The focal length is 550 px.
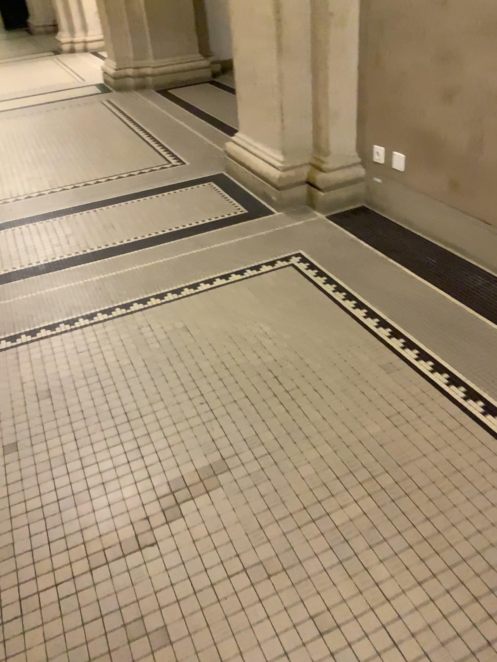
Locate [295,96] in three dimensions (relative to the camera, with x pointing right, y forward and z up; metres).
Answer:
(0.26, 2.95, 1.22)

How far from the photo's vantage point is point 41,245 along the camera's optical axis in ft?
10.1

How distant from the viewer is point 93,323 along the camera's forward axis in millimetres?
2352

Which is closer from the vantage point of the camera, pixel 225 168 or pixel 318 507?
pixel 318 507

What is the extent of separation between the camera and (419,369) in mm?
1912

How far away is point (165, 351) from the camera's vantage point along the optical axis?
2.14 m

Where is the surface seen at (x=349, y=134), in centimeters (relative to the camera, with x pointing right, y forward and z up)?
(54, 294, 101)

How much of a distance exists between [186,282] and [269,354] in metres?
0.71

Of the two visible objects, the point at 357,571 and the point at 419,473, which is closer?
the point at 357,571

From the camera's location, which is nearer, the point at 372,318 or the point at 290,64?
the point at 372,318

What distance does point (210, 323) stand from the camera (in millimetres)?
2279

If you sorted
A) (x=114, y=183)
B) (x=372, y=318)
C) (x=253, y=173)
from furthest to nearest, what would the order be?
(x=114, y=183), (x=253, y=173), (x=372, y=318)

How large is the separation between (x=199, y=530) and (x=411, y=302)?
1.30m

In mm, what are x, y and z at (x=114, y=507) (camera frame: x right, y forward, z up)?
(-374, 1545, -513)

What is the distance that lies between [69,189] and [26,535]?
284cm

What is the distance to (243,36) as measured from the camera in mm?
3027

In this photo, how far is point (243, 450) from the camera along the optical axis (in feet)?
5.52

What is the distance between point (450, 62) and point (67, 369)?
1.97 metres

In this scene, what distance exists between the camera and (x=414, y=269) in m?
2.50

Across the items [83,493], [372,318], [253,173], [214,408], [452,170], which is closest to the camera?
[83,493]

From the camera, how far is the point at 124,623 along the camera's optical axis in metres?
1.27

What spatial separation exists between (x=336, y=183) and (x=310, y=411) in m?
1.65

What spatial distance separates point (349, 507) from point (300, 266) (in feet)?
4.46
